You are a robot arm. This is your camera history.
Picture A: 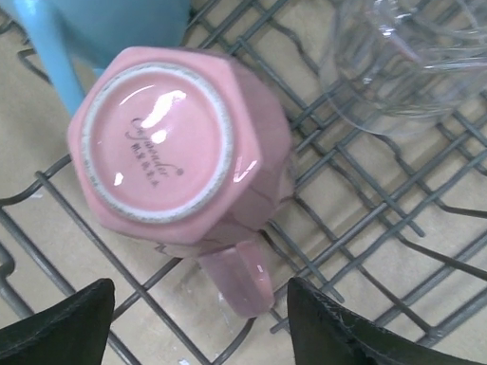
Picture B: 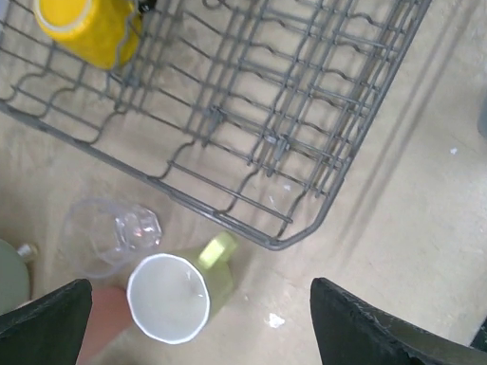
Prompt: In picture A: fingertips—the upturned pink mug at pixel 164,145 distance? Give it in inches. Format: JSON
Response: {"result_in": 2.5}

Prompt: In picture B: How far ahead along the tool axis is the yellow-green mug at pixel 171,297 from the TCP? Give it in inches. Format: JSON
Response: {"result_in": 5.0}

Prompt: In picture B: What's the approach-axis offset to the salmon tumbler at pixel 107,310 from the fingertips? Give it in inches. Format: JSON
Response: {"result_in": 5.1}

